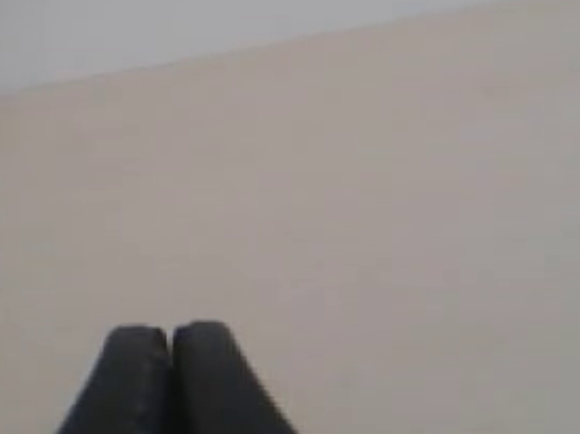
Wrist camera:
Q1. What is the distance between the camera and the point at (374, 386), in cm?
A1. about 43.7 centimetres

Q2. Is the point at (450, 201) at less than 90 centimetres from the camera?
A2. yes

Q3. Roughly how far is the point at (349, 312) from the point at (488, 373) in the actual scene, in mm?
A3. about 69 millimetres

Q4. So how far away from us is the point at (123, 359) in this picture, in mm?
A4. about 107 millimetres

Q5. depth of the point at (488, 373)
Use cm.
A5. about 43.7 centimetres

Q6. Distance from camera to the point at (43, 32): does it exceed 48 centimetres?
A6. yes

